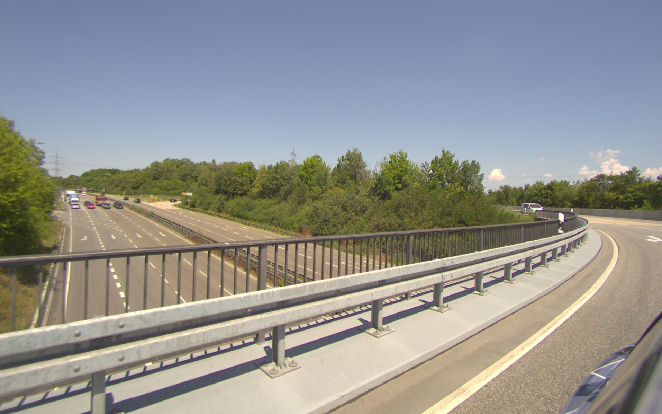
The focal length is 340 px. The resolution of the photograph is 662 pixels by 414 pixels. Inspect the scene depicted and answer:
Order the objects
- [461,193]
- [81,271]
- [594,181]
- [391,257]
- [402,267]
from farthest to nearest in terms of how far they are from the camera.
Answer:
[594,181] > [461,193] > [391,257] > [402,267] > [81,271]

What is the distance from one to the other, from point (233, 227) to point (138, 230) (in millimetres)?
18615

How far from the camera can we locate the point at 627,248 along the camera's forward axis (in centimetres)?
1298

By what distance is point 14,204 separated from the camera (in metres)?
22.4

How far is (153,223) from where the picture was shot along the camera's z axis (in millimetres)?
72272

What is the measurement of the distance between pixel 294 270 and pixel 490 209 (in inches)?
1078

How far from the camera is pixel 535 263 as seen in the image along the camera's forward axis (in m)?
8.57

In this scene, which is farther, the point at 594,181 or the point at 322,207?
the point at 594,181

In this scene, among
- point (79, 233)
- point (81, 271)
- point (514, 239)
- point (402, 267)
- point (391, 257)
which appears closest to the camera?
point (514, 239)

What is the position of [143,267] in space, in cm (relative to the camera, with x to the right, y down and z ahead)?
(-1900, 591, 3464)

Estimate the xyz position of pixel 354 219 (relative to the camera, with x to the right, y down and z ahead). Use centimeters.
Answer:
(404, 216, 5987)

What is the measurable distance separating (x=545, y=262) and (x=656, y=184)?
226 feet

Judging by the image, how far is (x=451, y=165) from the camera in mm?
61201

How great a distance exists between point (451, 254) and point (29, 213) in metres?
33.6

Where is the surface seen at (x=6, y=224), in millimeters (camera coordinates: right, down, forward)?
(-25313, 1324, 26476)

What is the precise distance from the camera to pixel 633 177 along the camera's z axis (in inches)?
2552

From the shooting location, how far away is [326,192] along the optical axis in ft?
241

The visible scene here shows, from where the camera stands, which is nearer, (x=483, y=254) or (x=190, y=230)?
(x=483, y=254)

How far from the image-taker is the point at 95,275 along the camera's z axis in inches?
1229

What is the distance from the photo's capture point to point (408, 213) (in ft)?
167

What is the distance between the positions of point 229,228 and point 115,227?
20.6 metres

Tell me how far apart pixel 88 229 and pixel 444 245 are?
70.2 metres

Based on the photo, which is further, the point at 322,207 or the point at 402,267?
the point at 322,207
